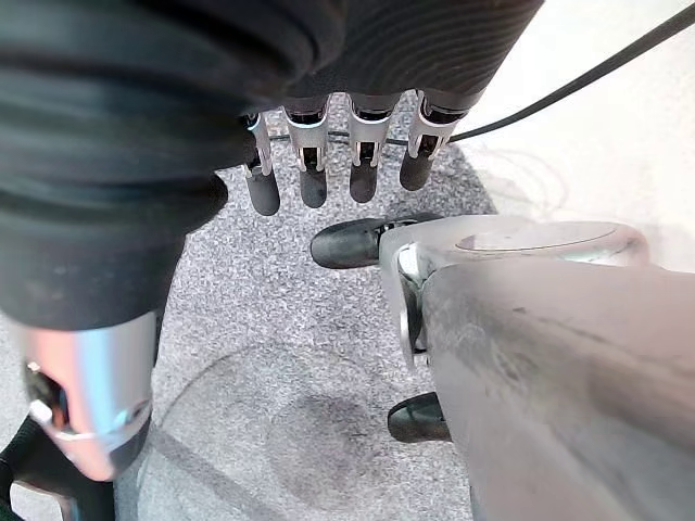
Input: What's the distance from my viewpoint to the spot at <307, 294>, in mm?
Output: 543 mm.
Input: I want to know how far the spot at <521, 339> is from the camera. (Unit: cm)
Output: 8 cm.
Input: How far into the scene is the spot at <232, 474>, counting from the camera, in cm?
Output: 64 cm.
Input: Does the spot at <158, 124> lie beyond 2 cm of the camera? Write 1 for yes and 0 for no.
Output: 1
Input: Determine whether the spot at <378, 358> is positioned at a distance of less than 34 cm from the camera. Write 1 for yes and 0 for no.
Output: 0
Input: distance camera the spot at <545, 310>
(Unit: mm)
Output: 82 mm.
